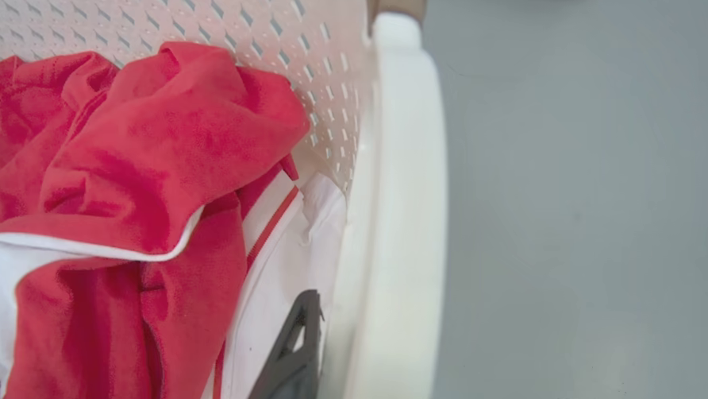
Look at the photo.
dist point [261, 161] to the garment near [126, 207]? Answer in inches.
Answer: ~2.1 inches
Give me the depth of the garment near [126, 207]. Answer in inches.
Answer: ~5.2 inches
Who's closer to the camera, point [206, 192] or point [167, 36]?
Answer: Point [206, 192]
